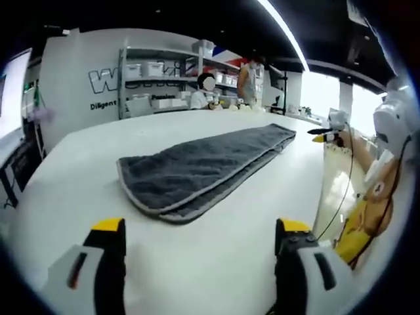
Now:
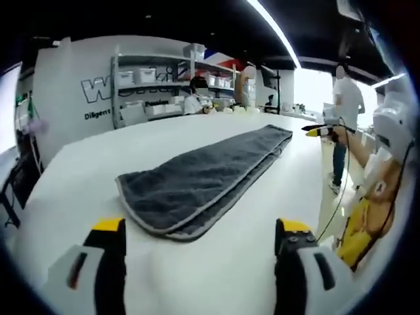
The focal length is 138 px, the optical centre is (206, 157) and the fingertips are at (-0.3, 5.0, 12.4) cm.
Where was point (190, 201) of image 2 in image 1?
[187, 185]
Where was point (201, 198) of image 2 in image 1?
[198, 183]
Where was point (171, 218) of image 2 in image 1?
[166, 199]
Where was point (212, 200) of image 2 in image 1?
[209, 186]
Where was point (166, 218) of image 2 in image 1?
[161, 199]
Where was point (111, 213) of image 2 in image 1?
[110, 195]
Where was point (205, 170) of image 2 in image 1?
[204, 158]
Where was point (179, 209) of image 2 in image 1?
[175, 192]
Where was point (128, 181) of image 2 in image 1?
[129, 165]
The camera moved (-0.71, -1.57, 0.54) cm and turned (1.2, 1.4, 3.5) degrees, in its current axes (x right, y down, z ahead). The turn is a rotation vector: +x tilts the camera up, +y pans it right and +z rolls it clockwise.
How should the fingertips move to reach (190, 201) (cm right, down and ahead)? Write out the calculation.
Same point in image 1: (187, 185)
Lens distortion: small
With the camera's turn undone = (187, 185) rotated by (-1.2, -1.4, -3.5) degrees = (185, 189)
Disparity in y = 189 − 201 = -12 px
Pixels from centre = 189 − 157 = 32 px
Depth = (focal length × move down − pixels from centre × move ahead) ÷ disparity = (138 × (-1.57) − 32 × 0.54) ÷ (-12) = (-216.66 − 17.28) ÷ (-12) = -233.94 ÷ (-12) = 19.5 cm
Right of the camera ≈ -2.4 cm
Down from the camera ≈ 6.4 cm
Offset = (right, down, depth) − fingertips = (-2.4, 6.4, 19.5) − (-0.3, 5.0, 12.4) = (-2.1, 1.4, 7.1) cm
Is that point where the fingertips would close? no
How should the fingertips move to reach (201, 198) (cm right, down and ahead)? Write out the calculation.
Same point in image 1: (198, 183)
Lens distortion: too large to triangulate
Depth by eye ≈ 19.5 cm
Right of the camera ≈ -0.8 cm
Down from the camera ≈ 6.0 cm
Offset = (right, down, depth) − fingertips = (-0.8, 6.0, 19.5) − (-0.3, 5.0, 12.4) = (-0.5, 1.0, 7.1) cm
Is that point where the fingertips would close? no
